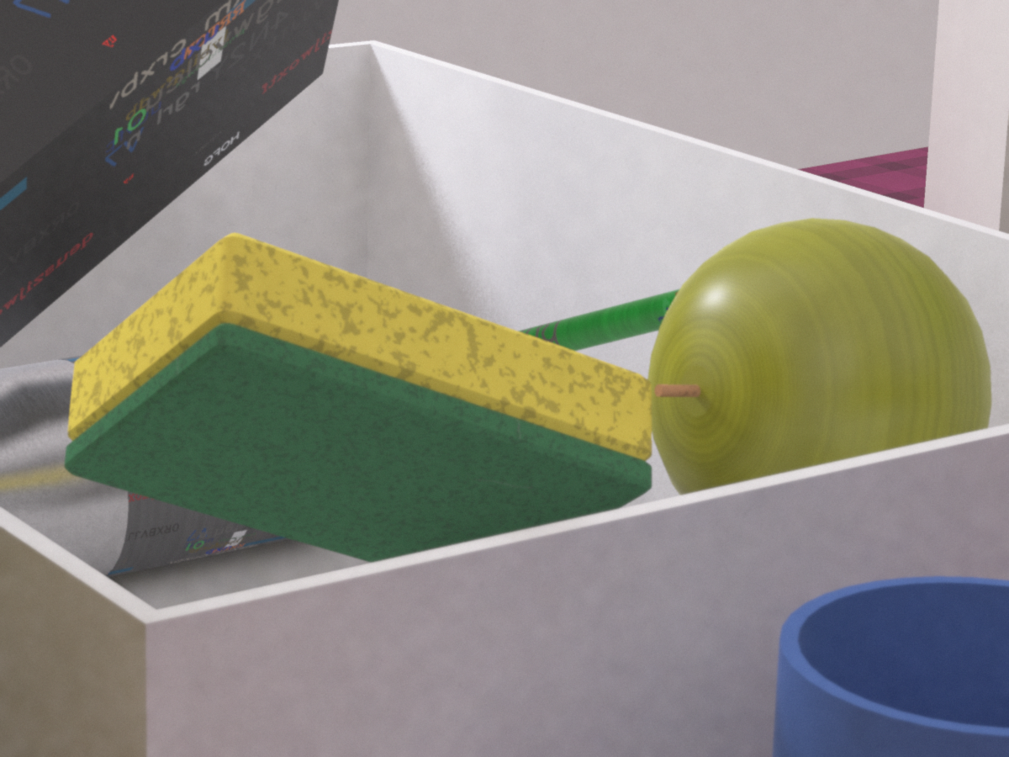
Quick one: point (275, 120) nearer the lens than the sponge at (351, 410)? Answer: No.
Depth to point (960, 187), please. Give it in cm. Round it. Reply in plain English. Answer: About 99 cm from the camera.
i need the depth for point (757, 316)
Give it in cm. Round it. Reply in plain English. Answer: I'd say 58 cm.
